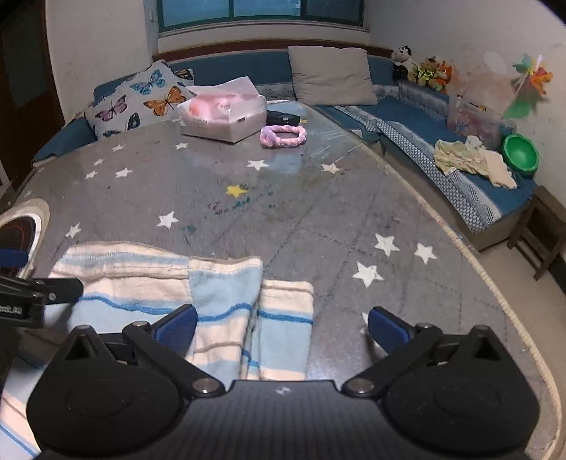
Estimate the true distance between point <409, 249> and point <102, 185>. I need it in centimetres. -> Looks like 37.9 cm.
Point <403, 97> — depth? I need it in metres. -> Roughly 1.687 m.
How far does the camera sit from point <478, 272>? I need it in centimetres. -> I'd say 18.8 cm.
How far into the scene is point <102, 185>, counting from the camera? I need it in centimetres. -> Maybe 29.6 cm.
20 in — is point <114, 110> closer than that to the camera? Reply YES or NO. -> NO
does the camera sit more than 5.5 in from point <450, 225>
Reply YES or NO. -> YES
